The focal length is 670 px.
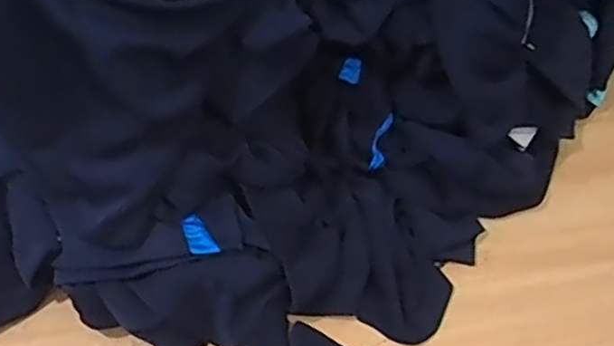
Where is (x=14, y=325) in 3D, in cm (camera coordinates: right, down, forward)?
(-29.8, 15.5, 68.0)

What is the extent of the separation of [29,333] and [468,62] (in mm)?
519

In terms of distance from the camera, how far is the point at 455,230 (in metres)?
0.706

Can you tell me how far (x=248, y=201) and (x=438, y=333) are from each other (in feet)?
0.740

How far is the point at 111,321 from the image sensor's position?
65.0cm

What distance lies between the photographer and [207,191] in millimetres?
664

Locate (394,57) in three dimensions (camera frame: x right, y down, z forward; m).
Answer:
(0.091, -0.120, 0.697)

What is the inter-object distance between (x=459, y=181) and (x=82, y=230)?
386 millimetres

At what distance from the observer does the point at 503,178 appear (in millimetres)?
713

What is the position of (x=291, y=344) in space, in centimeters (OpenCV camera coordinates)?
(-1.5, 16.2, 63.6)

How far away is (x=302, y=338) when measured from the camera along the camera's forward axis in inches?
25.05

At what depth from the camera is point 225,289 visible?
0.628m

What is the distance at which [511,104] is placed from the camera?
720mm

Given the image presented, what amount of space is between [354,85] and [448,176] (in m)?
0.139

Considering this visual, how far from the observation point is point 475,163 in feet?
2.317

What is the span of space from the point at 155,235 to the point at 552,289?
1.299ft

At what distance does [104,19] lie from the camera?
0.541 meters

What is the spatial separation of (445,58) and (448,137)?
3.27 inches
